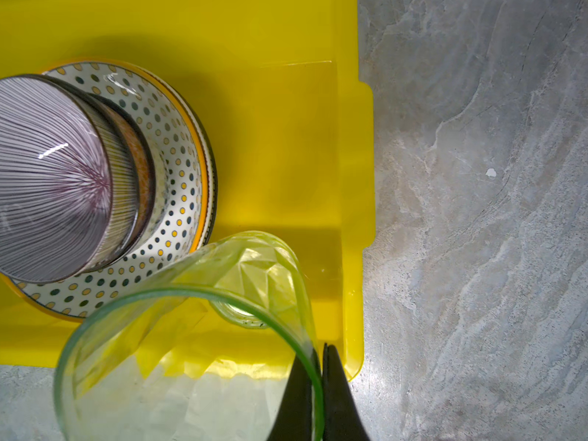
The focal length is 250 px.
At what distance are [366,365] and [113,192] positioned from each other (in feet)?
0.80

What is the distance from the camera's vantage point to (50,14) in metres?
0.19

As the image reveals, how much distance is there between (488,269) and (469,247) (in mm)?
25

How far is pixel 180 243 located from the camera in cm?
23.3

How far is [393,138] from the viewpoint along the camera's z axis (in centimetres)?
22.5

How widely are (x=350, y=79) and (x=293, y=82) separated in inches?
4.52

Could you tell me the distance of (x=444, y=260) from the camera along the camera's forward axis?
22.0 cm

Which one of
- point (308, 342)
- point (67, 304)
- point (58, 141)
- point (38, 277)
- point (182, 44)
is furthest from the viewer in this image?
point (67, 304)

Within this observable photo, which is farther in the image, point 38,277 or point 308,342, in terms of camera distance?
point 38,277

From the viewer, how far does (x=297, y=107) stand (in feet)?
0.78

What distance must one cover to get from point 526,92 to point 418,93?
92 millimetres

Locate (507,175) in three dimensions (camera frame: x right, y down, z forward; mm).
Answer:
(192, -38, 205)

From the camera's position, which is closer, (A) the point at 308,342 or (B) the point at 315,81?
(A) the point at 308,342

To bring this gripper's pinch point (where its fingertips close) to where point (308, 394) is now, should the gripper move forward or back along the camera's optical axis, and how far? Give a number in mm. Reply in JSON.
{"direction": "back", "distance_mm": 26}

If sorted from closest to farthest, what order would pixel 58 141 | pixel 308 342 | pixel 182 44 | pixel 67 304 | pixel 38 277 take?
pixel 308 342, pixel 38 277, pixel 58 141, pixel 182 44, pixel 67 304

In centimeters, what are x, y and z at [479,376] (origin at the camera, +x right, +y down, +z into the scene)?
(17.3, 13.6, 21.7)

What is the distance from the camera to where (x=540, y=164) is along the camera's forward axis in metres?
0.20

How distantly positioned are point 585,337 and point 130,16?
43.9cm

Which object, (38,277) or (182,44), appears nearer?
(38,277)

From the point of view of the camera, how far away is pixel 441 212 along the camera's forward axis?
218 millimetres

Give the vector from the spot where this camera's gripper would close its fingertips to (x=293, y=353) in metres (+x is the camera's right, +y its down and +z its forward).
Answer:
(-0.007, 0.034, 0.074)

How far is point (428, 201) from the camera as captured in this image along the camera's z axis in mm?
220

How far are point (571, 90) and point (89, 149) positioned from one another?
39.4cm

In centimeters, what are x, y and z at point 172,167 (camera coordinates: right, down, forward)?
(-10.8, -4.6, 23.7)

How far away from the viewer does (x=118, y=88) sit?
0.757ft

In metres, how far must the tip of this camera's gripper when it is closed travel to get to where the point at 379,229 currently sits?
0.16

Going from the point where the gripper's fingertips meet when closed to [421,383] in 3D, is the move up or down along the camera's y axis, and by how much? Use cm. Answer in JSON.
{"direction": "down", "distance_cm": 9.7}
